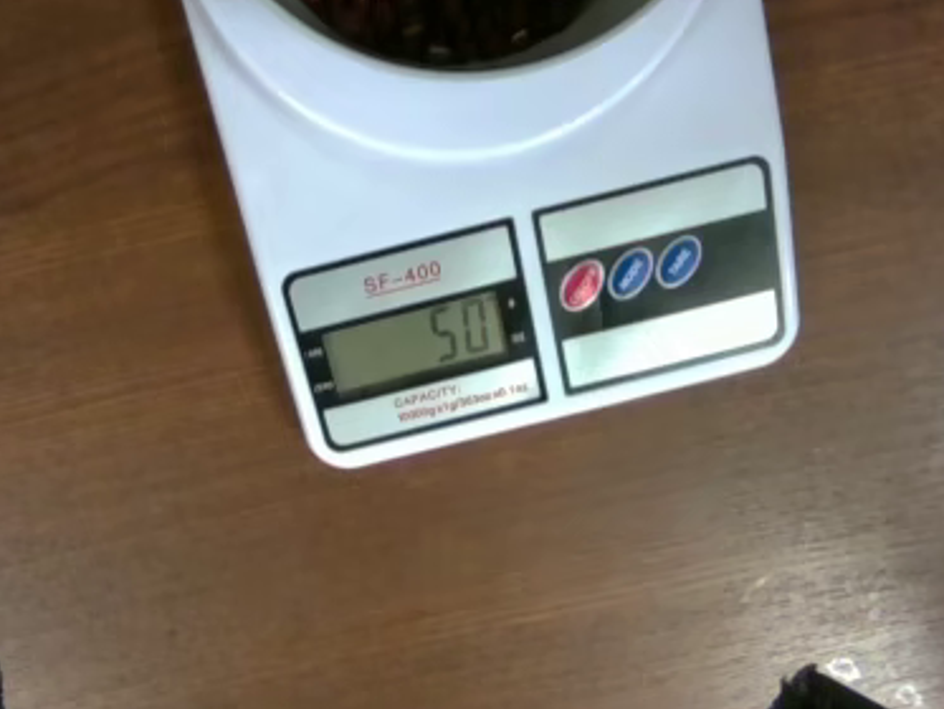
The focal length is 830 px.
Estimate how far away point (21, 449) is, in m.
0.27
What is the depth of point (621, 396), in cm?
25.1
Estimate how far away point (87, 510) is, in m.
0.27
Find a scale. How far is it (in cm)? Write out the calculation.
Pixel: (520, 226)
Edge pixels: (244, 220), (776, 92)
Span in pixels = sqrt((776 - 244)^2 + (220 - 92)^2) = 547 px
Physical span ≈ 15.3 cm
Depth = focal length * physical span / span in pixels = 830 * 15.3 / 547 = 23.2 cm
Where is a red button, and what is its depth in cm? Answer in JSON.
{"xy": [583, 282], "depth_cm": 23.9}
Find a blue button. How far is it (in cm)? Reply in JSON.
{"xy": [684, 254], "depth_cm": 23.8}
